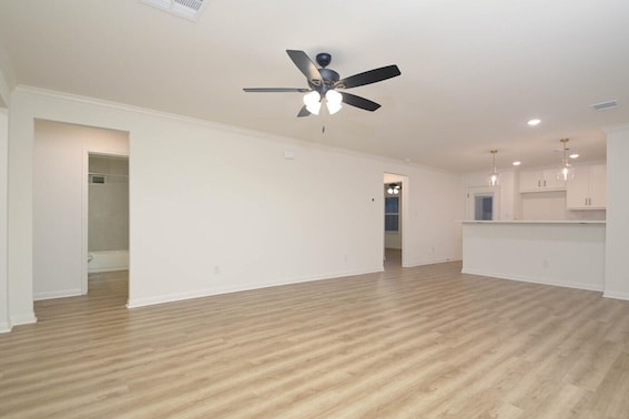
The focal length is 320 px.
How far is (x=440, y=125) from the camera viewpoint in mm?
4756

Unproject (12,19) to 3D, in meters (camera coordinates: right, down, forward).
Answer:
(-2.16, -1.36, 2.46)

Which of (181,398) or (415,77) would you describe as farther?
(415,77)

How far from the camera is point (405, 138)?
5.49 meters

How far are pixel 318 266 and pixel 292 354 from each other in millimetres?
3381

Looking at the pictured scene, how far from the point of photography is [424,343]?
2944mm

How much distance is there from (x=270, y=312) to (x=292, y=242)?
189cm

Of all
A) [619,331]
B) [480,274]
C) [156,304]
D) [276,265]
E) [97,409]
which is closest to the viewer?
[97,409]

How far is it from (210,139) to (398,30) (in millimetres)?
3320

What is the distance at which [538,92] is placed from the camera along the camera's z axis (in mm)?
3449

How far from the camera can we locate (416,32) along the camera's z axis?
2.43 meters

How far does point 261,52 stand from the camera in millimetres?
2823

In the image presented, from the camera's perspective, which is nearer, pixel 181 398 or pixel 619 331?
pixel 181 398

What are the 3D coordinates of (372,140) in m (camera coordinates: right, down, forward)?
(1.03, -1.22, 5.70)

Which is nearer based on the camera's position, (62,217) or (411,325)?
(411,325)

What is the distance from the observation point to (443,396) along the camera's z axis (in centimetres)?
205

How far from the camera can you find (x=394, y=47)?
2641mm

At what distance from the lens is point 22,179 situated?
12.1 ft

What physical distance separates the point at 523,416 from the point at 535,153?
6123 mm

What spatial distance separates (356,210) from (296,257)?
5.69 feet

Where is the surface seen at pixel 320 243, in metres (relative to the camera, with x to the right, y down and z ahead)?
(0.11, 0.65, 6.14)

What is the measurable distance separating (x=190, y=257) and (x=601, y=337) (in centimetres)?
494

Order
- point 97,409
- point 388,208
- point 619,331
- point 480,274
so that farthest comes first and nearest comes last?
1. point 388,208
2. point 480,274
3. point 619,331
4. point 97,409
